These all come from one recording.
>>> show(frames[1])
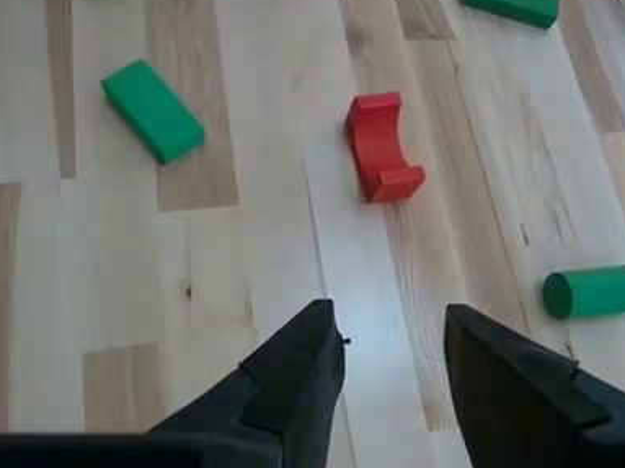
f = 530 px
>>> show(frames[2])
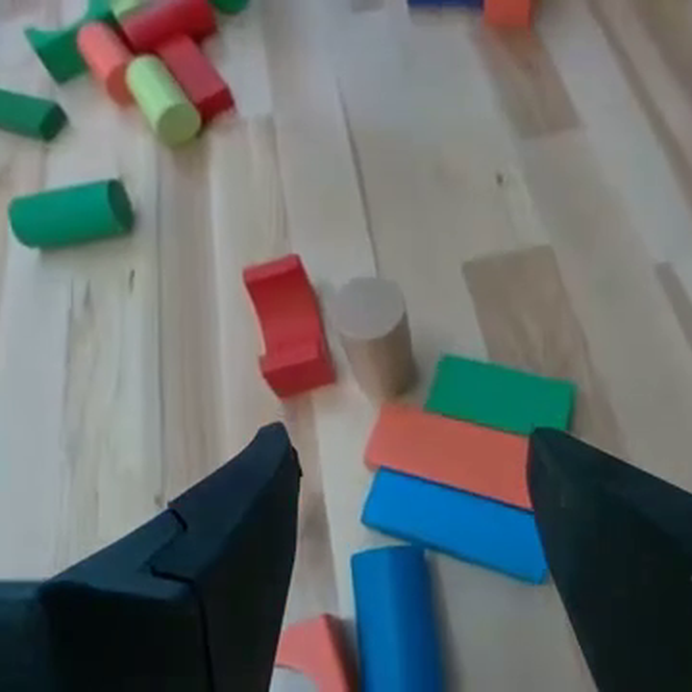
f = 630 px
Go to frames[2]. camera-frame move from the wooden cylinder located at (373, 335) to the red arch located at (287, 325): 4.1 cm left, 0.7 cm up and 6.6 cm forward
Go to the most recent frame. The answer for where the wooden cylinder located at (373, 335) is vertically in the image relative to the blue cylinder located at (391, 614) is up.
